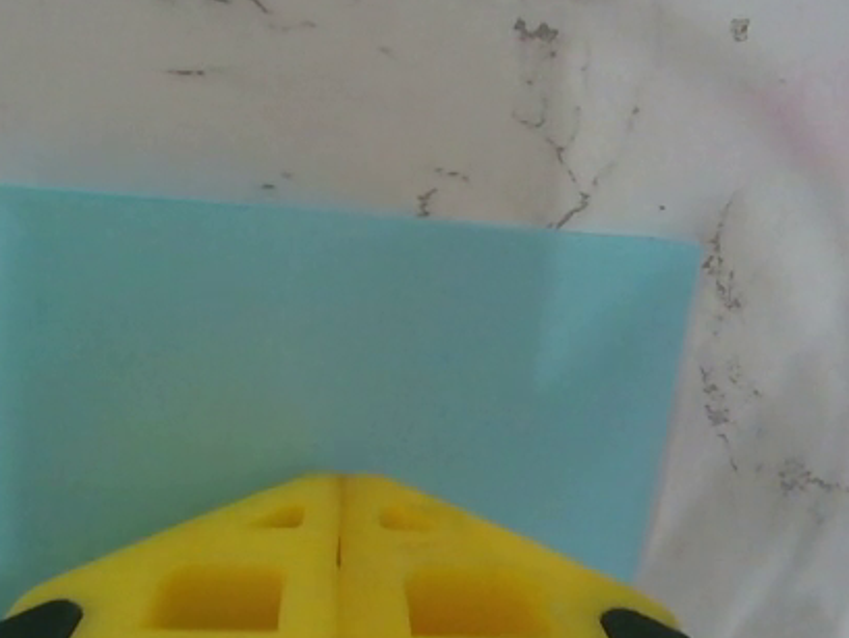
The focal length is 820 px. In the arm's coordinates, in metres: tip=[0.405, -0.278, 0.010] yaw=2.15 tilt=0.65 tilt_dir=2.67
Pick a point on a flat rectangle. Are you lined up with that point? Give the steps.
Flat rectangle: at (314, 354)
Where the gripper would land if lowered vertically: (339, 520)
Gap right in the image ≈ -0.004 m
Gap up in the image ≈ 0.021 m
Image right, in the arm's axes = (cos(yaw), sin(yaw)) = (cos(2.15), sin(2.15)) = (-0.547, 0.837)
Image up, in the arm's axes = (-sin(yaw), cos(yaw)) = (-0.837, -0.547)
Move = gap right × image right + gap up × image up = -0.004 × (-0.547, 0.837) + 0.021 × (-0.837, -0.547) = (-0.015, -0.015) m
New position = tip + move = (0.405, -0.278) + (-0.015, -0.015) = (0.390, -0.293) m
Distance to move = √((-0.015)² + (-0.015)²) = 0.021 m
Lined up (within 0.02 m)? 0.021 ≥ 0.02, so no
